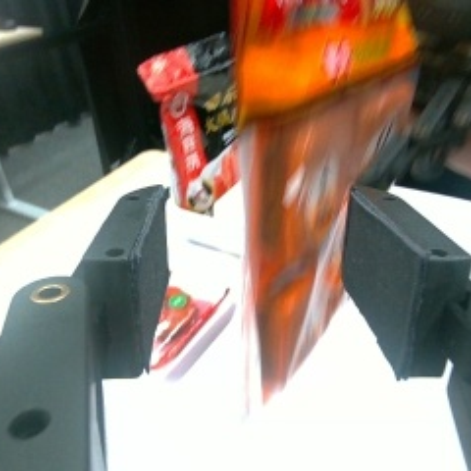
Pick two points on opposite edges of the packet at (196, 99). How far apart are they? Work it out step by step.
Physical size ≈ 16.3 cm
Endpoints: (181, 48), (223, 193)
Size in pixels = √((223 − 181)² + (193 − 48)²) = 151 px
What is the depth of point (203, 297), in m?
0.426
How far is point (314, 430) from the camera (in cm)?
32.0
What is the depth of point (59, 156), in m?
2.364
